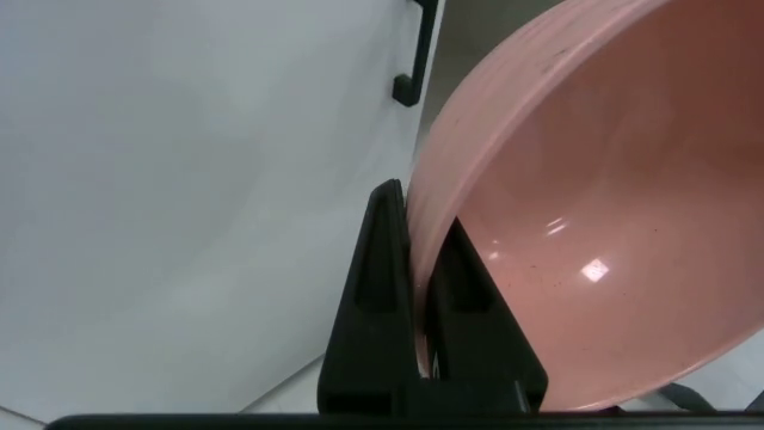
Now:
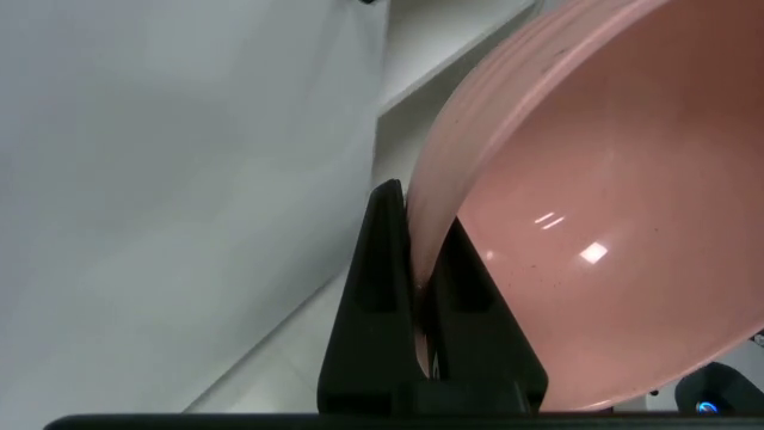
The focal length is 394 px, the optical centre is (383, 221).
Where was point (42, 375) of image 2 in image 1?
[97, 352]
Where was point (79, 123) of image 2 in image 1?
[192, 153]
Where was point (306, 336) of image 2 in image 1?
[306, 395]
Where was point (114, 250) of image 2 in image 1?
[181, 253]
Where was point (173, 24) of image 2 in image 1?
[266, 99]
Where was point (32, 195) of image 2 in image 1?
[149, 197]
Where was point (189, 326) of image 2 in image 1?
[212, 344]
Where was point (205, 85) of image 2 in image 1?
[275, 141]
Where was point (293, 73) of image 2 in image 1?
[336, 142]
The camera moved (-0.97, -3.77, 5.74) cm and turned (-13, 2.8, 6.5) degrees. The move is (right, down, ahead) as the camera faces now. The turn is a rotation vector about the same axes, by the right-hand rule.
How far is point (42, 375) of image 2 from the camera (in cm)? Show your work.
In image 1: (97, 352)
Lens distortion: small
Corrected for the turn = (97, 352) rotated by (13, -2.8, -6.5) degrees = (96, 293)
Shift in y = 293 - 375 = -82 px
Pixels from centre = 293 - 221 = 72 px
Depth = (focal length * move down - pixels from centre * move ahead) / shift = (394 * (-3.77) - 72 * 5.74) / (-82) = (-1485.38 - 413.28) / (-82) = -1898.66 / (-82) = 23.2 cm
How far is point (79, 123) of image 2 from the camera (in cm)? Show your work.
In image 1: (192, 153)
Lens distortion: small
Corrected for the turn = (192, 153) rotated by (13, -2.8, -6.5) degrees = (142, 78)
Shift in x = 142 - 79 = 63 px
Pixels from centre = 142 - 383 = -241 px
Depth = (focal length * move right - pixels from centre * move ahead) / shift = (394 * (-0.97) - (-241) * 5.74) / 63 = (-382.18 - (-1383.34)) / 63 = 1001.16 / 63 = 15.9 cm
